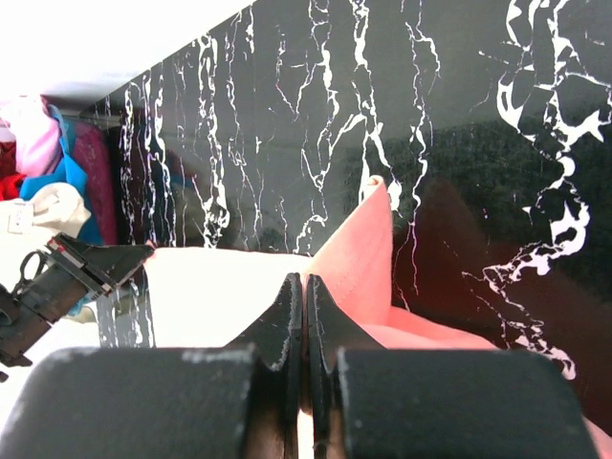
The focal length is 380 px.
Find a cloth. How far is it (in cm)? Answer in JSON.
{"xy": [34, 129], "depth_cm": 59.8}
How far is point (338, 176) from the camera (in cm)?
29.4
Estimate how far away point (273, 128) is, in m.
0.343
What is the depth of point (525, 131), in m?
0.200
